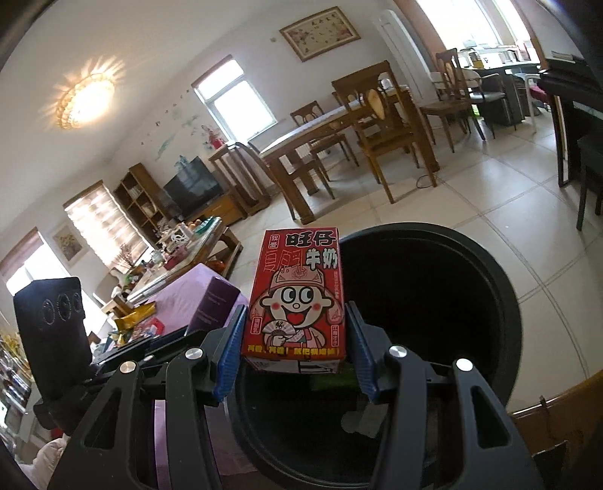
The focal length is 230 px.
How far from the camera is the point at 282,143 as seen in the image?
1854 mm

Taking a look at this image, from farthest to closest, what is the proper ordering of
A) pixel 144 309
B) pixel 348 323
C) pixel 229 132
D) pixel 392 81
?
pixel 229 132, pixel 392 81, pixel 144 309, pixel 348 323

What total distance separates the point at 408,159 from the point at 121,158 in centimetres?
506.4

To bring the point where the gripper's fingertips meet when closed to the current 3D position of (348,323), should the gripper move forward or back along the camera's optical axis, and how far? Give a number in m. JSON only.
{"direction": "back", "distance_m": 0.026}

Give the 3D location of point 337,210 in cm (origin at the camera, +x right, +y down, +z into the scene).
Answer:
(36.4, -38.2, 207.5)

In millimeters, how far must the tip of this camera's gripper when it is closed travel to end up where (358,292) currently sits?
176

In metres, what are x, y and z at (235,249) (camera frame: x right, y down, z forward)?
(-0.678, -0.032, 2.509)

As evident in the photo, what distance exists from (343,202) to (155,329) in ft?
6.499

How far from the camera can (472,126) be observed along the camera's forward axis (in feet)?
6.145

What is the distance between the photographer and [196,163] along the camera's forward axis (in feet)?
10.806

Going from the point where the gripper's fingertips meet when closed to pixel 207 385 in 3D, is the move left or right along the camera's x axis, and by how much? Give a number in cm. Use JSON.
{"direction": "left", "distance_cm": 3.2}

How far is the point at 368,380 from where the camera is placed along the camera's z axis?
2.82 inches

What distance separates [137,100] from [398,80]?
4.196m

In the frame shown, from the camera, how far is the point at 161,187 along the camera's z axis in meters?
3.837

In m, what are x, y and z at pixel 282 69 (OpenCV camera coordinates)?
(-0.212, -2.603, 2.565)

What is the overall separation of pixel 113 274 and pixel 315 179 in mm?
3727

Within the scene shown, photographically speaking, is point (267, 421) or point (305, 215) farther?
point (305, 215)

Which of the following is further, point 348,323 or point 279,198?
point 279,198

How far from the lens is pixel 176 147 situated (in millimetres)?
3387

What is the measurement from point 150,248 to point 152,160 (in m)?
1.793

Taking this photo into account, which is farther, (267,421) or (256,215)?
(256,215)

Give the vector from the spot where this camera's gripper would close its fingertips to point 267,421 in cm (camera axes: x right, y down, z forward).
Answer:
(-2.9, 11.9, 4.3)

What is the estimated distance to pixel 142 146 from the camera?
3.366 m

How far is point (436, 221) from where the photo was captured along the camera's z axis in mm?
1244

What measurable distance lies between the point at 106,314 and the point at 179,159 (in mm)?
2968

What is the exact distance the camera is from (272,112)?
297.6 cm

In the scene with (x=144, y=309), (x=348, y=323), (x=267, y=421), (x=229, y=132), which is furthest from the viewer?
(x=229, y=132)
